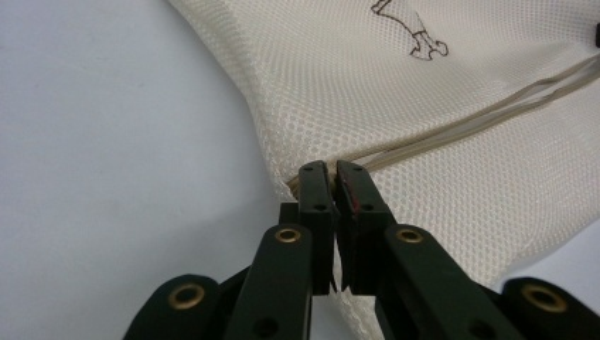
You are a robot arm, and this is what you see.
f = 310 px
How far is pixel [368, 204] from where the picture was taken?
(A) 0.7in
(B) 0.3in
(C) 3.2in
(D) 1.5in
(C) 3.2in
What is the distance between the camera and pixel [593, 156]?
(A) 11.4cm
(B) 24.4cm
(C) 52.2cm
(B) 24.4cm
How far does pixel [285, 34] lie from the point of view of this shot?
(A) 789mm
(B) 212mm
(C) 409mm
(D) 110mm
(B) 212mm
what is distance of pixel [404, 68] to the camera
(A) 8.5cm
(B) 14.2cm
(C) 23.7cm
(C) 23.7cm
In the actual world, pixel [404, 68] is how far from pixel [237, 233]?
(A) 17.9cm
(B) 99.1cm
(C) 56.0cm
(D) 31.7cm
(A) 17.9cm
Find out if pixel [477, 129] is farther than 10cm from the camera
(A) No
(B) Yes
(B) Yes
